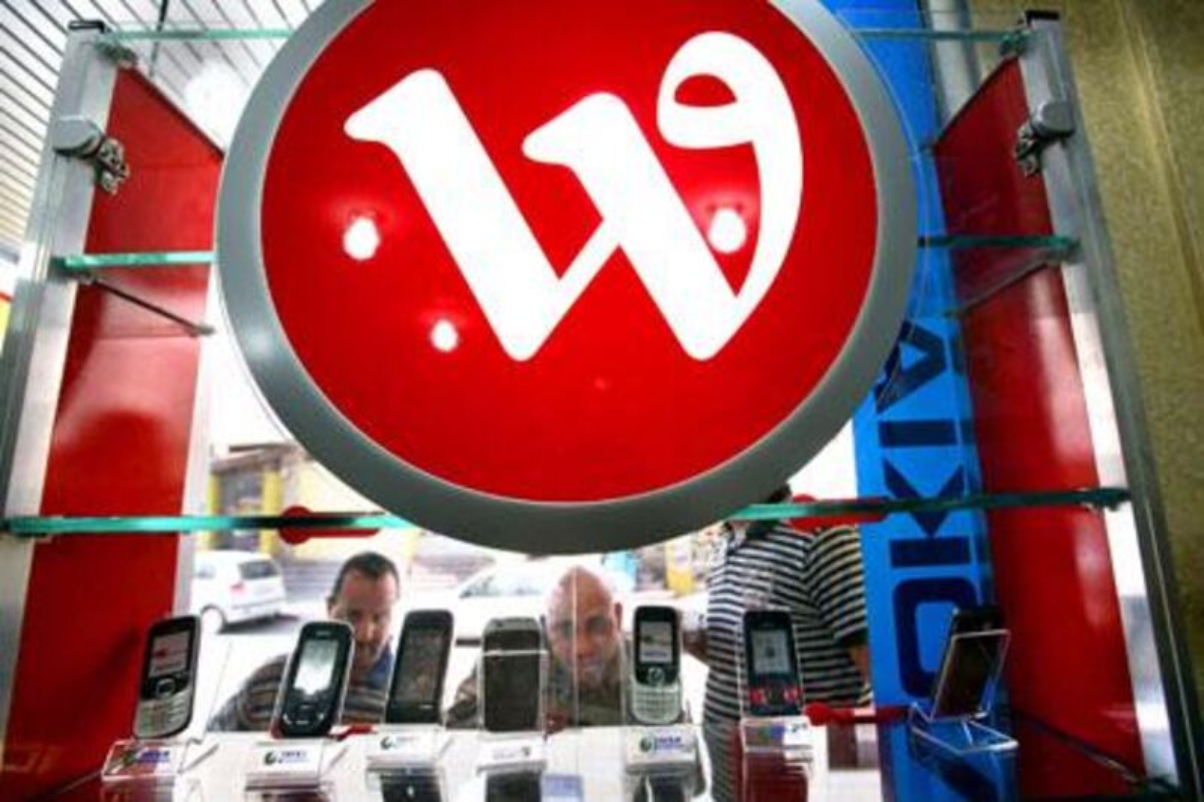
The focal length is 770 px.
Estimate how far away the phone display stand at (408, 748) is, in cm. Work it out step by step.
Edges: (367, 750), (447, 746)
True span across the line of sight ~ 9.1 cm
Span in pixels = sqrt((447 - 367)**2 + (750 - 746)**2) = 80 px
Distance from the camera = focal length * true span / span in pixels = 770 * 9.1 / 80 = 87.6 cm
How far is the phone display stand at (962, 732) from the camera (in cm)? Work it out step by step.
Edges: (908, 723), (1018, 743)
True span across the line of sight ~ 13.4 cm
Span in pixels = sqrt((1018 - 908)**2 + (743 - 723)**2) = 112 px
Distance from the camera = focal length * true span / span in pixels = 770 * 13.4 / 112 = 92.1 cm
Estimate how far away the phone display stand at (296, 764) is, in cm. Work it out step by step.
Edges: (247, 760), (341, 759)
True span across the line of sight ~ 10.1 cm
Span in pixels = sqrt((341 - 247)**2 + (760 - 759)**2) = 94 px
Distance from the camera = focal length * true span / span in pixels = 770 * 10.1 / 94 = 82.7 cm
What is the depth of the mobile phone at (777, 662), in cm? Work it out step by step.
Edges: (766, 609), (773, 716)
True span across the line of sight ~ 12.6 cm
Span in pixels = sqrt((773 - 766)**2 + (716 - 609)**2) = 107 px
Distance from the camera = focal length * true span / span in pixels = 770 * 12.6 / 107 = 90.7 cm
